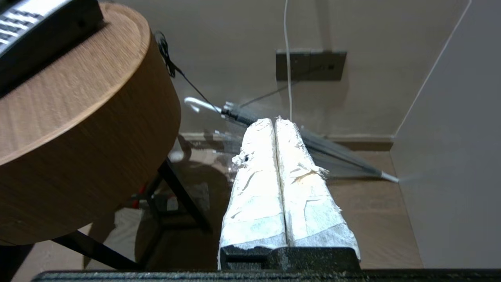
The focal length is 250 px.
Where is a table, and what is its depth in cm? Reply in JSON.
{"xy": [78, 129], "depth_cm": 27.3}
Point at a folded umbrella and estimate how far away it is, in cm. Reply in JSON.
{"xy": [333, 152], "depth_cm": 79.0}
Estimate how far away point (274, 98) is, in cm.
75.8
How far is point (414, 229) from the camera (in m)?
0.723
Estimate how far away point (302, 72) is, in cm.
66.8
